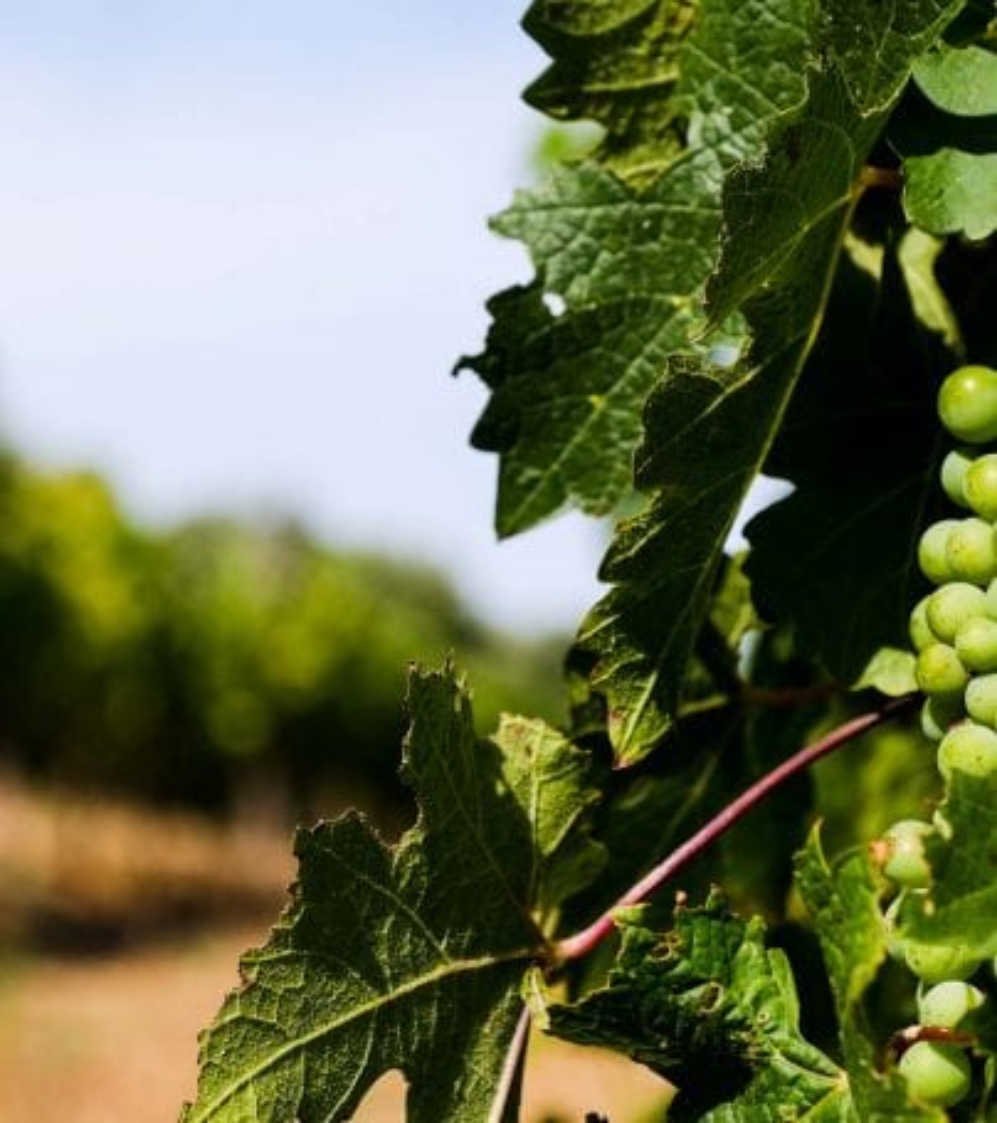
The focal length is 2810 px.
Can you estimate how wide the red vine stem at [721, 825] actually is, in centimeters? Answer: Approximately 0.3 cm.
Work out how long the red vine stem at [721, 825] is. Measure in centimeters. Answer: Approximately 9.4 cm.
Distance, the green grape at [939, 961] to the red vine stem at [721, 825], in centimeters? Answer: Approximately 10.5 cm.
Range to the grape vine leaf at [835, 499], in centimeters? Answer: Approximately 61.9 cm.
length the green grape at [939, 961] please
Measure in centimeters. Answer: Approximately 1.3 cm.
